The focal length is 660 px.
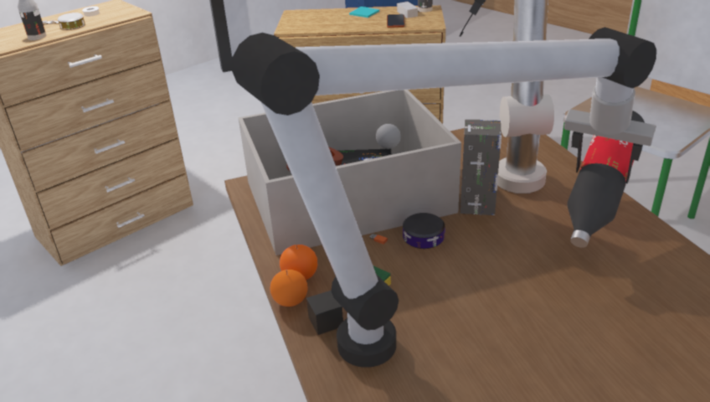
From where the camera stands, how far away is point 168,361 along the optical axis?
2099 mm

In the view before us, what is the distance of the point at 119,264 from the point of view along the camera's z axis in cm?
253.4

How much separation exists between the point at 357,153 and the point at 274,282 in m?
0.440

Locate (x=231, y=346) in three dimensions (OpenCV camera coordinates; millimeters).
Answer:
(-402, 473, 2142)

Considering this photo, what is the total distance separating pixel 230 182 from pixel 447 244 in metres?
0.552

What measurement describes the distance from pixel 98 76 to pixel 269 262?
4.593 feet

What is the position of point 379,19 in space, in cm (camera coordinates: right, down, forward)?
(9.6, -70.8, 256.9)

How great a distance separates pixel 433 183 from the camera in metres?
1.349

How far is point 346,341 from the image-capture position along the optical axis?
1.061 meters

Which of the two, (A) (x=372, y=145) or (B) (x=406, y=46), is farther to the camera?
(A) (x=372, y=145)

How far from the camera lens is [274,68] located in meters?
0.721

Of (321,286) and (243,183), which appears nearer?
(321,286)

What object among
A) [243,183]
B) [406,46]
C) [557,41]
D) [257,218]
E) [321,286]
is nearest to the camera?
[406,46]

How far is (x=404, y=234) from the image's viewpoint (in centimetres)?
131.9

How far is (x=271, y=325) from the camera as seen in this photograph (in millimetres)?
2214

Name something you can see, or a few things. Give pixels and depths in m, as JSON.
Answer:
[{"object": "bottle", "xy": [599, 186], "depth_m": 1.199}, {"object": "ball", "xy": [388, 136], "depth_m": 1.473}, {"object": "block", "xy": [324, 312], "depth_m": 1.103}, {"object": "can", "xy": [424, 230], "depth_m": 1.304}]

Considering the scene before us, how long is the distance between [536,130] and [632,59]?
0.409m

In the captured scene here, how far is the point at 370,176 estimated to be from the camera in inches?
50.79
